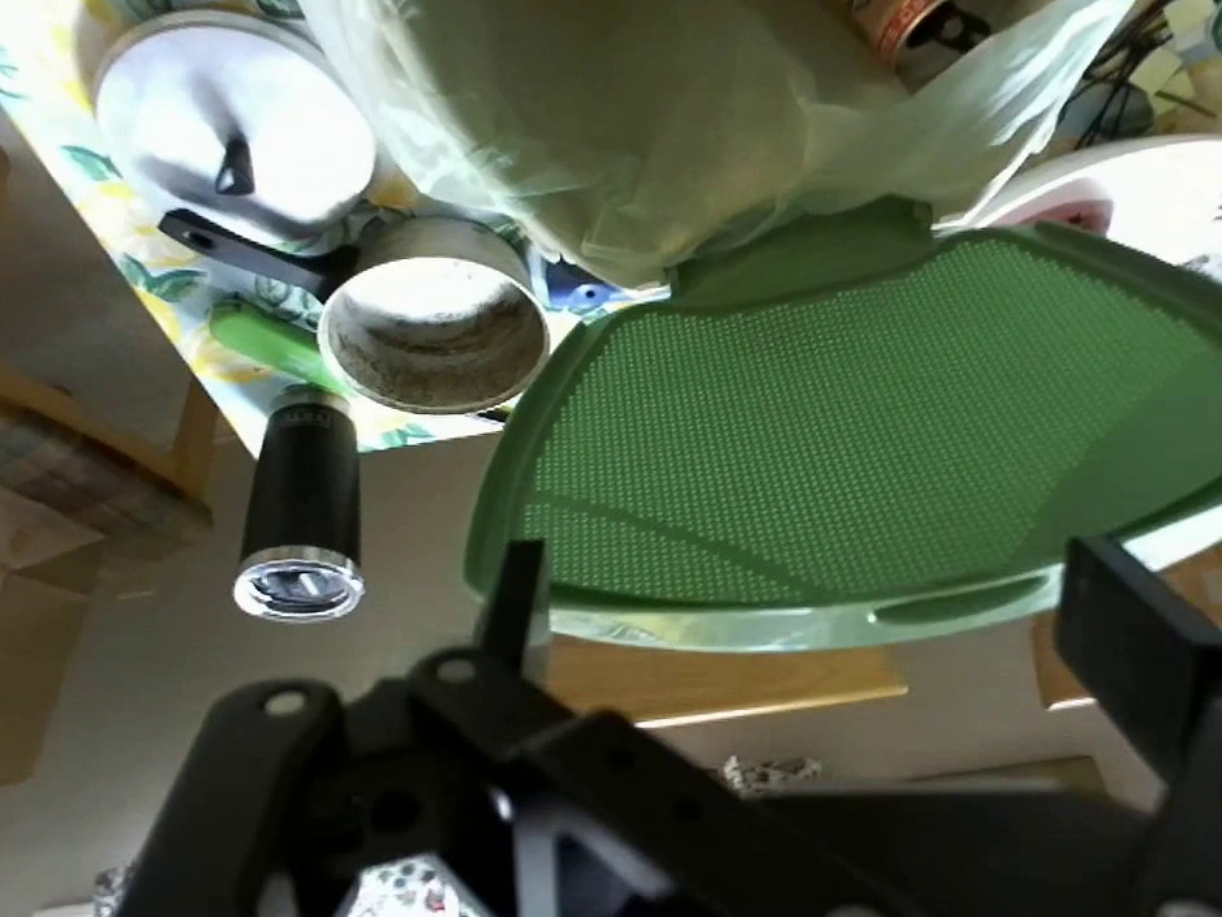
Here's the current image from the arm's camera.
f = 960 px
<question>Before I go further, how long is the dark tumbler?</question>
<answer>At full length, the dark tumbler measures close to 17.7 centimeters.</answer>
<question>open gripper how much for the dark tumbler?</question>
<answer>The width across the dark tumbler works out to 8.2 centimeters.</answer>
<question>Tell me the distance from the camera to the dark tumbler.</question>
<answer>The picture puts the dark tumbler at a depth of 73.8 centimeters.</answer>
<question>Which has the lower depth value, the metal pot or the round lid?</question>
<answer>Comparing the metal pot and the round lid, the smaller distance from the camera belongs to the round lid.</answer>
